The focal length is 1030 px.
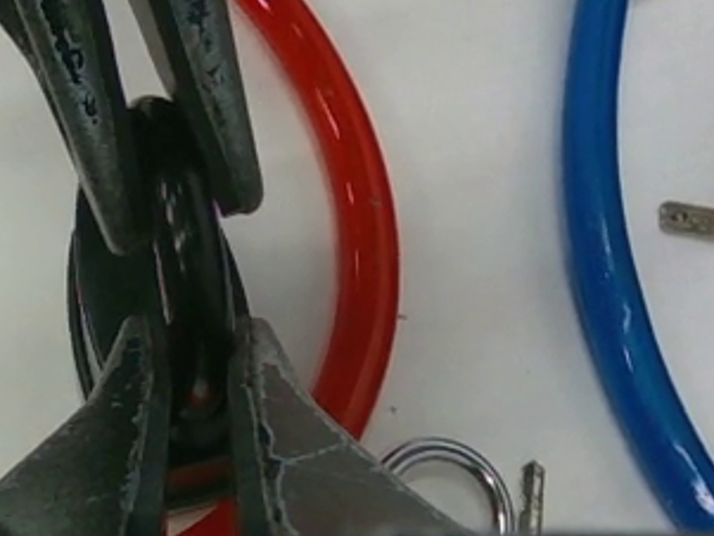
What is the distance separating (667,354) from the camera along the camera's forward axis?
240mm

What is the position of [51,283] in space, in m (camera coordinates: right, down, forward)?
(-0.062, 0.003, 0.203)

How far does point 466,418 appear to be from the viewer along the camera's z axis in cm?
21.9

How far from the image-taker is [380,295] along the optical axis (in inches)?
8.38

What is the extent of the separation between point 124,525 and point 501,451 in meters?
0.15

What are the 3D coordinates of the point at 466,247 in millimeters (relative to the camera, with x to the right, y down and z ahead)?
(23, -5, 235)

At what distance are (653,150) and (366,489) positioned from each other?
0.19 metres

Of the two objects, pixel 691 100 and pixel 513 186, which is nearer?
pixel 513 186

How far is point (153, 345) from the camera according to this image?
0.13m

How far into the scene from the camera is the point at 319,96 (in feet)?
0.75

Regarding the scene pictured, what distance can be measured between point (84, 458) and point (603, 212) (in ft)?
0.54

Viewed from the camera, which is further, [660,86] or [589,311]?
[660,86]

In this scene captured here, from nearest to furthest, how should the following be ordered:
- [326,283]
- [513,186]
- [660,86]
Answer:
1. [326,283]
2. [513,186]
3. [660,86]

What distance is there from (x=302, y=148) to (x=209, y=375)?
0.403 ft

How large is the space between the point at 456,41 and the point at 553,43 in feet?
0.09

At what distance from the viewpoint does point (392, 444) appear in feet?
0.70

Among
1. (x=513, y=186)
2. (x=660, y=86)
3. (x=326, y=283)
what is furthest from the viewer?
(x=660, y=86)

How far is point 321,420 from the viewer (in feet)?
0.34

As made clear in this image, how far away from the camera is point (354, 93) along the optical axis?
231 mm

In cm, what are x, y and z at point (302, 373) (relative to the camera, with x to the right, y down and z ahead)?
(-1.2, 2.2, 21.3)

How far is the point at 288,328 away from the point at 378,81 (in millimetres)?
67

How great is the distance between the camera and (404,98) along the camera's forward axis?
245 millimetres
